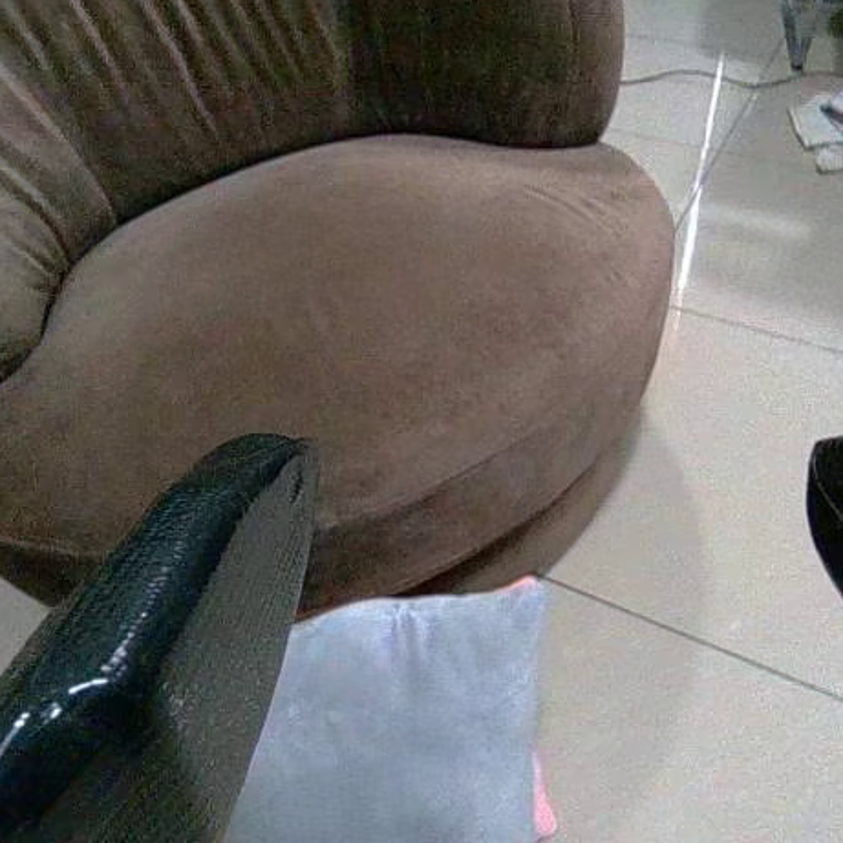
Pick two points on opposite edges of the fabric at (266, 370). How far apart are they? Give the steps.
Physical span ≈ 55.9 cm
Endpoints: (26, 360), (643, 386)
Apparent span = √((643 - 26)² + (386 - 360)²) = 618 px
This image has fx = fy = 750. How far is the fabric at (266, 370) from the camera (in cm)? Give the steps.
Distance = focal length × physical span / apparent span = 750 × 55.9 / 618 = 67.8 cm
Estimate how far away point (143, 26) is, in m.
0.75
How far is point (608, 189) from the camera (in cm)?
78.6
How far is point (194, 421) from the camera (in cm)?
56.5
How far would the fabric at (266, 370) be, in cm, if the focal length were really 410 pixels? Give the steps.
Distance = focal length × physical span / apparent span = 410 × 55.9 / 618 = 37.1 cm
